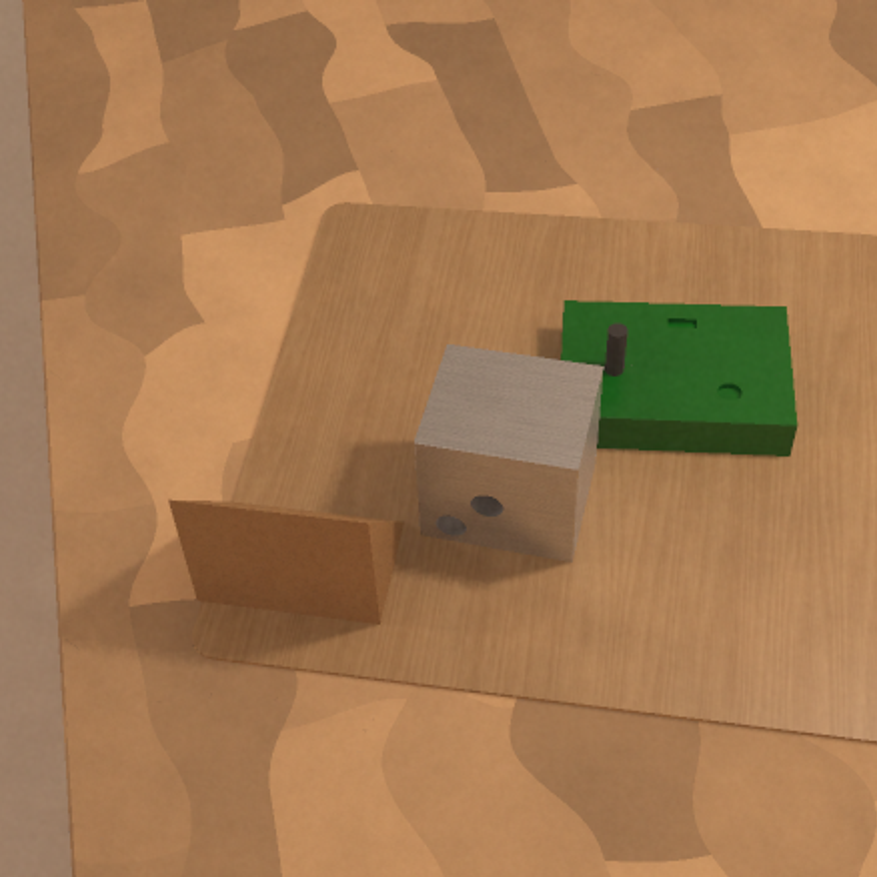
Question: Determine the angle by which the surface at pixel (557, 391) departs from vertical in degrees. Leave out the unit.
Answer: 90

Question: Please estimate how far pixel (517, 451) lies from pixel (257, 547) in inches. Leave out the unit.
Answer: 5.1

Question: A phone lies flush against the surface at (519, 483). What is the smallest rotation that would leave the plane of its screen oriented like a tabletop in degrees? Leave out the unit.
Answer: 90

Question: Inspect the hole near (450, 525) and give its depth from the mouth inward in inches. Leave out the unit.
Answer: 0.4

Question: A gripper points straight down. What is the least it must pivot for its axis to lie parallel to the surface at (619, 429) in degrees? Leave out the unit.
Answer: 0

